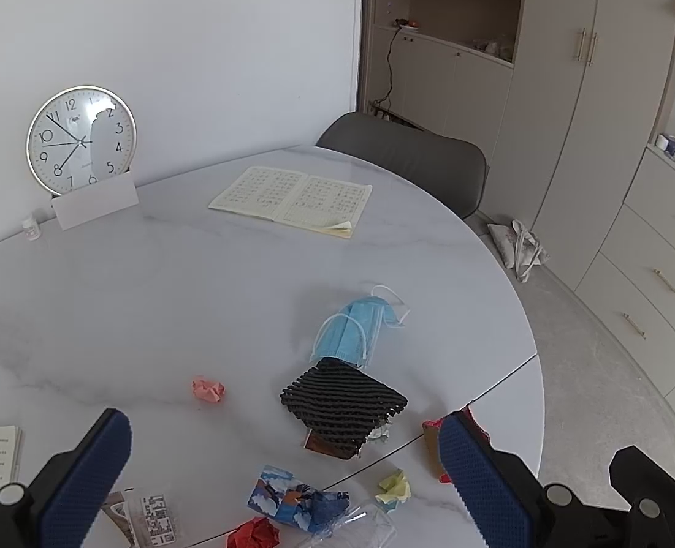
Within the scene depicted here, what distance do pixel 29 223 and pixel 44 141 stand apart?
0.191m

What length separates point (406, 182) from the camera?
897 millimetres

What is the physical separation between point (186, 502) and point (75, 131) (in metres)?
0.749

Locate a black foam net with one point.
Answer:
[343, 403]

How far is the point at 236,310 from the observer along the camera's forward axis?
557 mm

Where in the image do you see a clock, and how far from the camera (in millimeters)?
(82,139), 640 millimeters

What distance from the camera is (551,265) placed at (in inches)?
73.72

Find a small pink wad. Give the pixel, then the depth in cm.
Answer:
(208, 389), 43.2 cm

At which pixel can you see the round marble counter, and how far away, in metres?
(143, 283), 0.581 metres

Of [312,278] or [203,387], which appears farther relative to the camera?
[312,278]

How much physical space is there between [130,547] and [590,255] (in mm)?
2079

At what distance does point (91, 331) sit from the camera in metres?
0.496

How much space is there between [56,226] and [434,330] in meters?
0.819

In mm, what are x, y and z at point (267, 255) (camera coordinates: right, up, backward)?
(-121, 33, -653)

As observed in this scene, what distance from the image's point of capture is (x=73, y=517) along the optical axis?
0.192 ft

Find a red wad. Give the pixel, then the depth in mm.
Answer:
(251,544), 286 mm

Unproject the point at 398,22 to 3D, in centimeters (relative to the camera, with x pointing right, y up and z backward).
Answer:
(50.6, 184.1, -229.2)

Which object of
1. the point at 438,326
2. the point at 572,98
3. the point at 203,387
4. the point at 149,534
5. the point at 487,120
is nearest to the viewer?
the point at 149,534

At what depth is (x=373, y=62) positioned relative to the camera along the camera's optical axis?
2.524m

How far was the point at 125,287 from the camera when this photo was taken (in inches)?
22.41

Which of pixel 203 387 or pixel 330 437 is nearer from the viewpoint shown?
pixel 330 437

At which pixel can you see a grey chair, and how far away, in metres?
(407,158), 0.955 metres

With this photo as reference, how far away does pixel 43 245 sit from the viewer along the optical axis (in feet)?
2.097
